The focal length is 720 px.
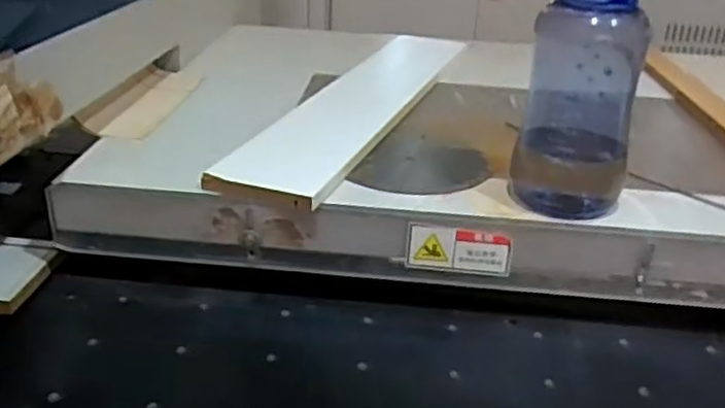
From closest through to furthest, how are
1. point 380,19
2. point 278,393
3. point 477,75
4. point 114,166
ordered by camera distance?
point 278,393
point 114,166
point 477,75
point 380,19

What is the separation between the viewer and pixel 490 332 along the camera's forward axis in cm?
69.8

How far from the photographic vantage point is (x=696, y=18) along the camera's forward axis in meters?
2.383

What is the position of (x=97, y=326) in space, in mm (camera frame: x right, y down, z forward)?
(-254, 117, 684)

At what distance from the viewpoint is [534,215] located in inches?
26.70

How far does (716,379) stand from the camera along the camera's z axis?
2.121 ft

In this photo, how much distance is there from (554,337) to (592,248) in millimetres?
93

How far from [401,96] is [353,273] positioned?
13.00 inches

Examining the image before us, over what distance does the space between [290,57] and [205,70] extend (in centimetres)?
15.4

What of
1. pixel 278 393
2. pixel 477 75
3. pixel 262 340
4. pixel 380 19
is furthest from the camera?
pixel 380 19

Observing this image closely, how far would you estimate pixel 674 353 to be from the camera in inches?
26.60

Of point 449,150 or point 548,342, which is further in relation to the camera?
point 449,150

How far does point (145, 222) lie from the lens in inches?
28.28

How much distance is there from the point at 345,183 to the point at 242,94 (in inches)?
12.22

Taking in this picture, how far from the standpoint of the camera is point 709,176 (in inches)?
31.85

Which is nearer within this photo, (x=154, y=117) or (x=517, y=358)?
(x=517, y=358)

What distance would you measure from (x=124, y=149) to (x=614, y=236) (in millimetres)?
518

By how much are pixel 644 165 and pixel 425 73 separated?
1.123 feet

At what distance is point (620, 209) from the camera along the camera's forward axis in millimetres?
701

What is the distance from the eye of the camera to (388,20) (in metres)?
2.432

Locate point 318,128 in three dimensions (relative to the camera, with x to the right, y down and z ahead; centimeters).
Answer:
(-5.3, -9.2, 86.8)

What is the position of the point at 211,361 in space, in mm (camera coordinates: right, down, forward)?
(-136, 141, 644)

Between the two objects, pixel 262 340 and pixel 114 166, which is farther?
pixel 114 166
